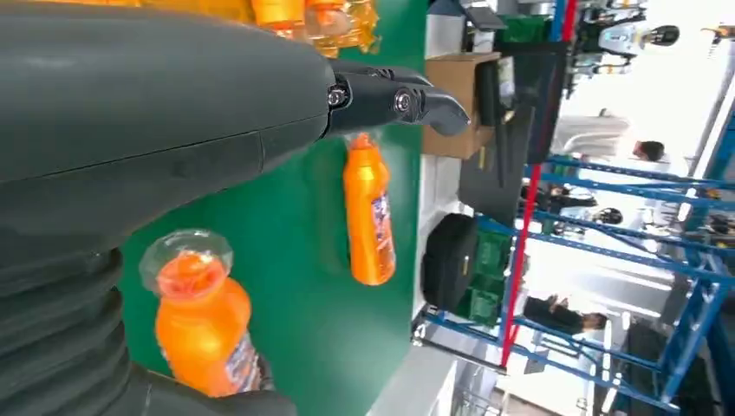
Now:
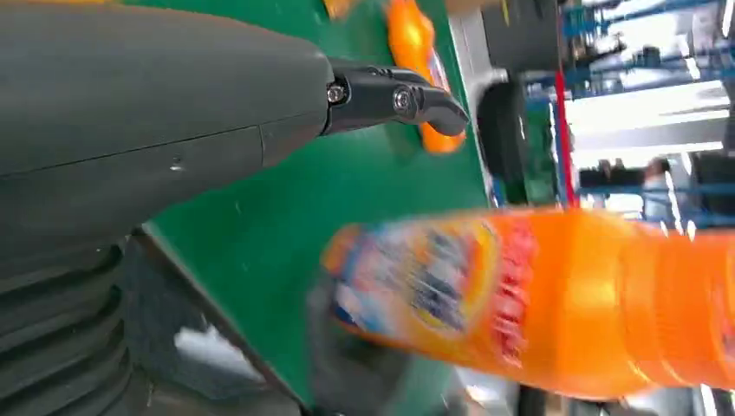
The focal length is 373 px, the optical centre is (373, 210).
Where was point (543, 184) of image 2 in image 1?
[489, 302]
